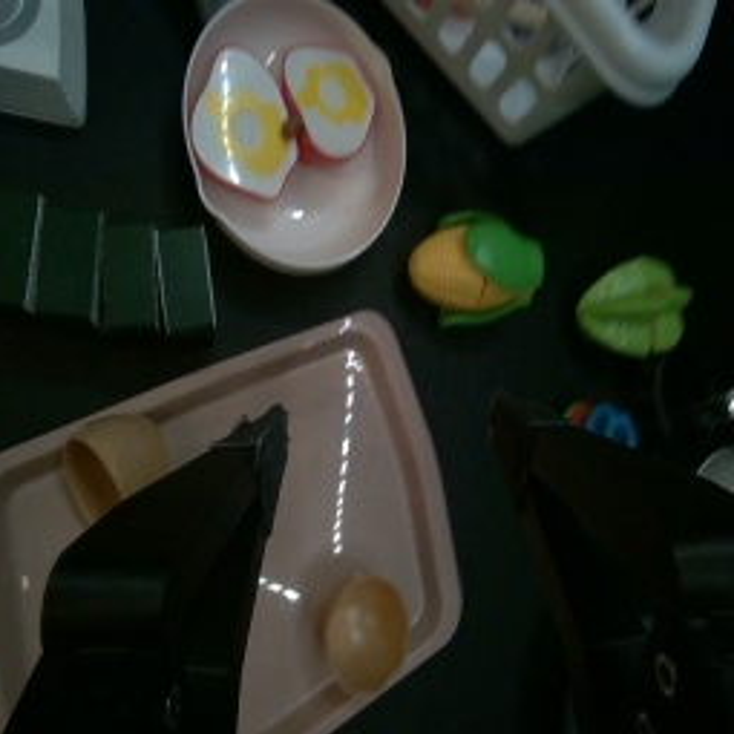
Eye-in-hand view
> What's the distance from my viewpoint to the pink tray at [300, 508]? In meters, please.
0.24 meters
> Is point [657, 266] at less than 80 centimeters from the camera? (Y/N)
Y
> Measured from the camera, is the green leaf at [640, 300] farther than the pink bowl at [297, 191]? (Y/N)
Y
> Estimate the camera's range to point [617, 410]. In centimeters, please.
34 centimeters
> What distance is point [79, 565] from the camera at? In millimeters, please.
73 millimeters
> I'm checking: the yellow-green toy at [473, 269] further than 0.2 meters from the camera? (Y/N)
Y
